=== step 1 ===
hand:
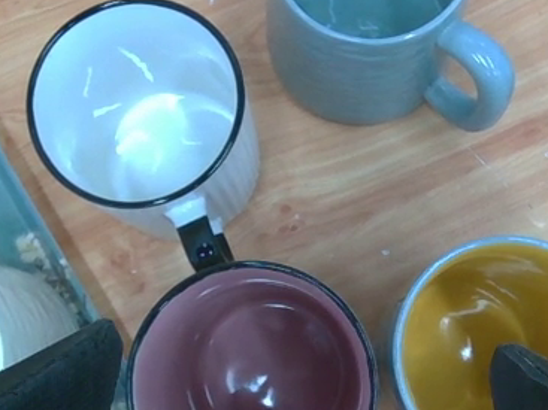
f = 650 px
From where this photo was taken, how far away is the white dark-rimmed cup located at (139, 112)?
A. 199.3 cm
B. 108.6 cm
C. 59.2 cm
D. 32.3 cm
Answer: D
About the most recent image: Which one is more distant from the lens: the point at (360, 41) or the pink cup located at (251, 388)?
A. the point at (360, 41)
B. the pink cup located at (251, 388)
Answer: B
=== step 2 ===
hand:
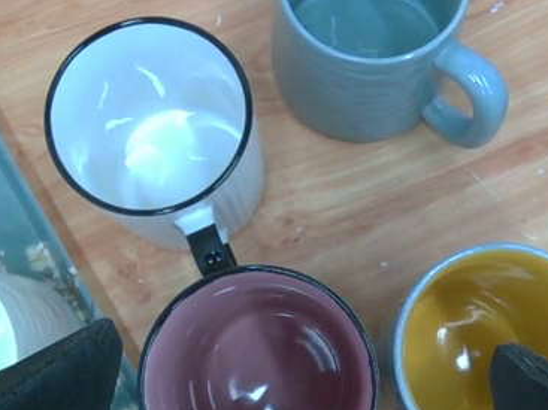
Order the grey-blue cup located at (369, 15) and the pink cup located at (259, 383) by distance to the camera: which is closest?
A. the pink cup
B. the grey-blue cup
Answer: A
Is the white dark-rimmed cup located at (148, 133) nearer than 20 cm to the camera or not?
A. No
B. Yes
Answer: A
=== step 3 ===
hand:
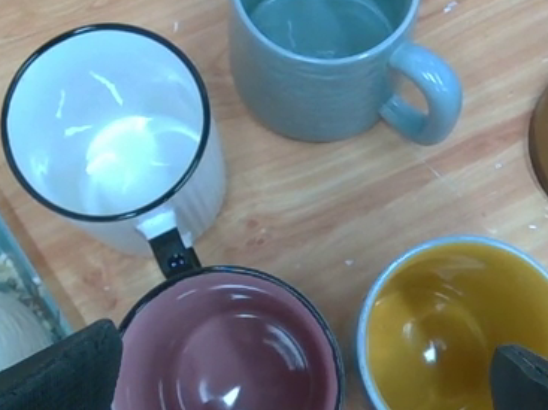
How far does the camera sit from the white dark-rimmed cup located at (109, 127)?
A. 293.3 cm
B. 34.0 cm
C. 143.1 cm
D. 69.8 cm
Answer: B
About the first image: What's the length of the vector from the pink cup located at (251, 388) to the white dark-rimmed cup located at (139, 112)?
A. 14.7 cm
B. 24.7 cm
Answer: A
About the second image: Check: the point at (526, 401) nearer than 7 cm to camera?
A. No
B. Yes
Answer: A
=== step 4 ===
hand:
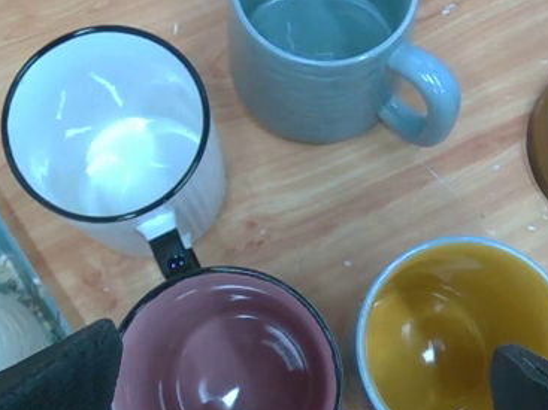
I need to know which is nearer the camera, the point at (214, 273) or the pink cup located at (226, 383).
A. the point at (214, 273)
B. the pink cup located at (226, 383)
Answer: A
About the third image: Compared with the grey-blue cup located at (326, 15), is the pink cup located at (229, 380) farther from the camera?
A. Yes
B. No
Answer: B
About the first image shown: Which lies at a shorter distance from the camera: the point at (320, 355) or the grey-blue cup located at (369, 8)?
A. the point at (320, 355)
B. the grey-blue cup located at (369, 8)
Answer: A
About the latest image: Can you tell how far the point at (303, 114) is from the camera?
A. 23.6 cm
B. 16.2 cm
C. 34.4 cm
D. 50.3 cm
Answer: C
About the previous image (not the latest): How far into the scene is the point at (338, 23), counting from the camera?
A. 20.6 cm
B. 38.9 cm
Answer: B
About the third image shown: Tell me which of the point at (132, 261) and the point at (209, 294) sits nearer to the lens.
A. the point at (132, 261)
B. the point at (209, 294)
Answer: B
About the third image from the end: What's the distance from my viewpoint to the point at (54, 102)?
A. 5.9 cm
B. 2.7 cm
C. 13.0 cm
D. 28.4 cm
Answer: D
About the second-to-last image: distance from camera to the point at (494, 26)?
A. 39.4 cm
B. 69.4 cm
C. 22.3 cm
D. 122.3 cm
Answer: A
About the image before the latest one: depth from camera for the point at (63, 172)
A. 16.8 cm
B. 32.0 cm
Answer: B
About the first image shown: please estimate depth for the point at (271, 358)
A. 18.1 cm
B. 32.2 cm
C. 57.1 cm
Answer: B
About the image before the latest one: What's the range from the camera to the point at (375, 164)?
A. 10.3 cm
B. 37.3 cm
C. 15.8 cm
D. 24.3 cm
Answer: B
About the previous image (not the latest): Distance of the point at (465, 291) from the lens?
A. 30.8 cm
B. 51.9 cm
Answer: A
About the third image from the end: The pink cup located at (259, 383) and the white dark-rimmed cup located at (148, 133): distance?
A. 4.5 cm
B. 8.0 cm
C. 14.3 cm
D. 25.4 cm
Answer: C
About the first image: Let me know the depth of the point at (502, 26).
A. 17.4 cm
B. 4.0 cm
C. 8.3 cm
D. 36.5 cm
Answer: D
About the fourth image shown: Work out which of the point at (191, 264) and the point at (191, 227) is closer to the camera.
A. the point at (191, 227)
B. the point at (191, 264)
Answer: B
